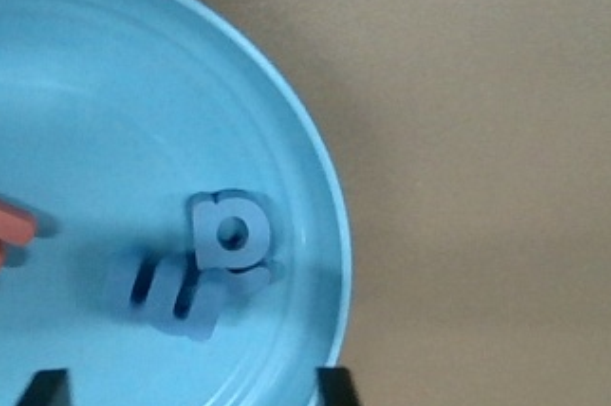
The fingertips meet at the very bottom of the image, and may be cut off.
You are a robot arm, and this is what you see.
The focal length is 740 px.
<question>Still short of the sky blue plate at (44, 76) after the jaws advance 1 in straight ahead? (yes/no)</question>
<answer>Yes.</answer>
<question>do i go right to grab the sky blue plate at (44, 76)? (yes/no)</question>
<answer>No.</answer>
